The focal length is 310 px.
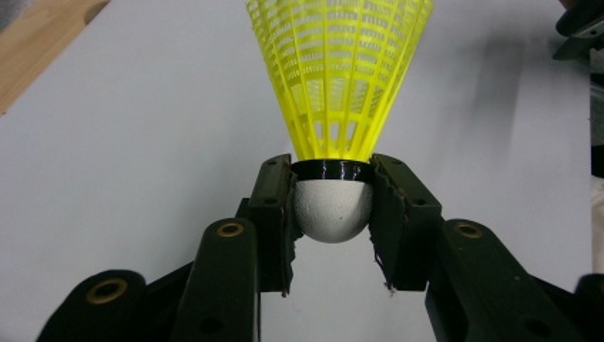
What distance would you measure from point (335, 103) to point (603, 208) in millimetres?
347

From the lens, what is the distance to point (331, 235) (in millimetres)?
92

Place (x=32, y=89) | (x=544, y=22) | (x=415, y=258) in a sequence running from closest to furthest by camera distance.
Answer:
(x=415, y=258)
(x=32, y=89)
(x=544, y=22)

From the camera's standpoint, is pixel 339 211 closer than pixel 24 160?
Yes

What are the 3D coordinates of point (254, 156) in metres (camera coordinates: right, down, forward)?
(-0.041, -0.013, 0.264)

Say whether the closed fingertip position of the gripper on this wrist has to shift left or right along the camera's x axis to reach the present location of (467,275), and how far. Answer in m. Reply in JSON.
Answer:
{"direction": "right", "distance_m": 0.022}

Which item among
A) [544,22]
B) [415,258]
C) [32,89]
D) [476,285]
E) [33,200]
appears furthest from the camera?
[544,22]

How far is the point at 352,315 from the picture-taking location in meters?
0.218

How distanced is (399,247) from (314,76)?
0.174ft

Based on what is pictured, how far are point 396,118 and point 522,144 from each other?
11.7 cm

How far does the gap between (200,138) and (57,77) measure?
0.150 metres

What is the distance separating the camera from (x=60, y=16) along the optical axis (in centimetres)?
31.5

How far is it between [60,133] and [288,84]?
0.262m

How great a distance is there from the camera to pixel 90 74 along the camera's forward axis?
28.6cm

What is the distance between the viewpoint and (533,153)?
0.278 meters

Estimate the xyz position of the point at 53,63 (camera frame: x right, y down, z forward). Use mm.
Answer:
(-234, -102, 289)

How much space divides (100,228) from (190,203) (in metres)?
0.068

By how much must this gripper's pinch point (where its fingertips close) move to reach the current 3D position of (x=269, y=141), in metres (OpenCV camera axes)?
(-0.038, -0.033, 0.157)

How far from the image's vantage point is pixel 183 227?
0.236m

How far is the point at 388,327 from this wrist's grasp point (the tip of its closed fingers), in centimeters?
15.3

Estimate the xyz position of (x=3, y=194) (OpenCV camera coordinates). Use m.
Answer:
(-0.231, 0.018, 0.238)

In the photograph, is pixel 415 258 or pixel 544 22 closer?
pixel 415 258

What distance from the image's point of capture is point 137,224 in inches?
9.25

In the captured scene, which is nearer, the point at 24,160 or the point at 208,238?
the point at 208,238

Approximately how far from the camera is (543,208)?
258 millimetres

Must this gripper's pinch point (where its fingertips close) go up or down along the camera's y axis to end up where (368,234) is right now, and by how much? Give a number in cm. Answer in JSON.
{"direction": "down", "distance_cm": 4.2}

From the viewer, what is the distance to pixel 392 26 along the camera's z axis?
87mm
